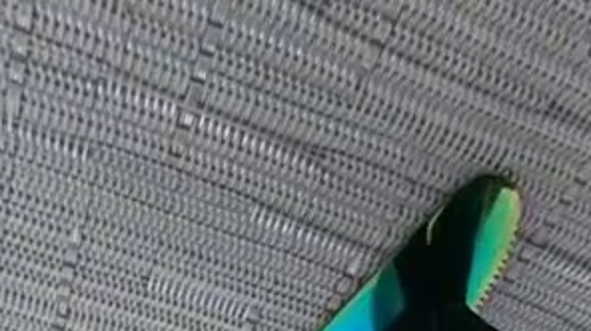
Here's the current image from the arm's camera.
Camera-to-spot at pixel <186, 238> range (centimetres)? 9.8 cm
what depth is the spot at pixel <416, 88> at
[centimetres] 8.3 cm
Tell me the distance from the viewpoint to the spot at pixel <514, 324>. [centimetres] 9.7 cm
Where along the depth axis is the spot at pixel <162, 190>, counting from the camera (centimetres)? 9.5 cm
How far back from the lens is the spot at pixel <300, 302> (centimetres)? 10.1 cm
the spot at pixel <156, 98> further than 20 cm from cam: no
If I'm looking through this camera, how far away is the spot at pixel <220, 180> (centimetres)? 9.3 cm
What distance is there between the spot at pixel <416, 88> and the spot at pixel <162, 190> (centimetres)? 3.9 cm
